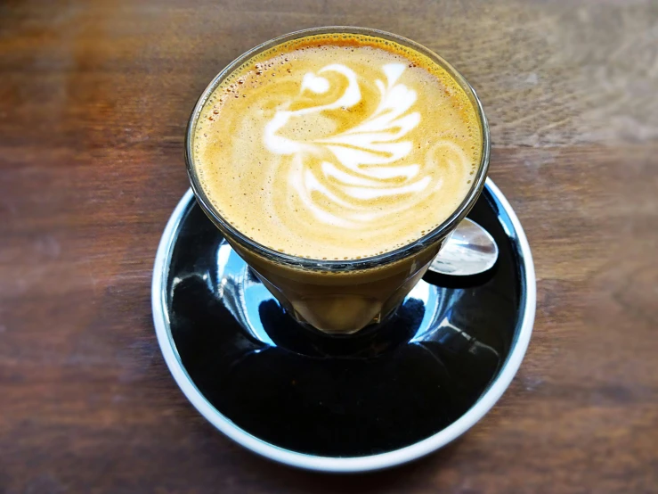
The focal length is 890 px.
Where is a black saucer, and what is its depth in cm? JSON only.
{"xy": [340, 372], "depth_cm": 30.6}
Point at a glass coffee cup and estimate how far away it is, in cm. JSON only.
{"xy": [343, 278], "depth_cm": 26.8}
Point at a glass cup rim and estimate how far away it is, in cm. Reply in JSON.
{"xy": [355, 261], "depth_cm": 25.6}
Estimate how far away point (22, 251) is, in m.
0.353
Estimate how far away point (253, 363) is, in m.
0.308
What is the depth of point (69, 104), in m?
0.391
